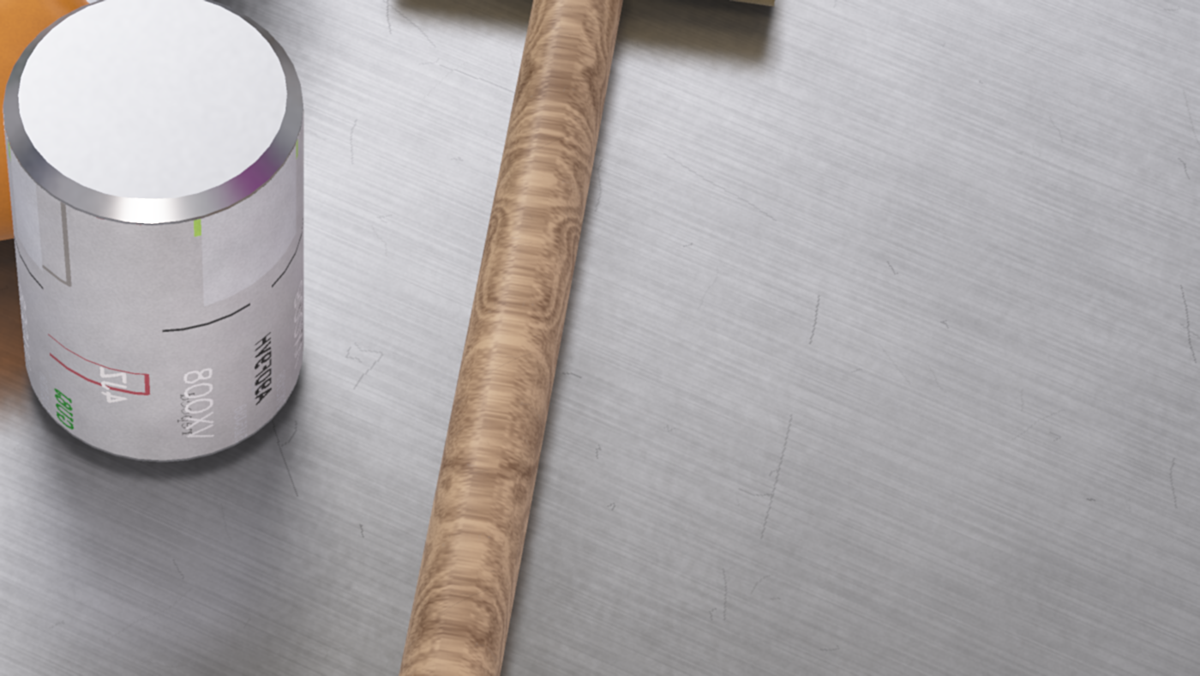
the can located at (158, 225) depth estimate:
102.8 centimetres
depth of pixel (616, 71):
120.2 centimetres
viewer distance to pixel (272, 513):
110.6 centimetres
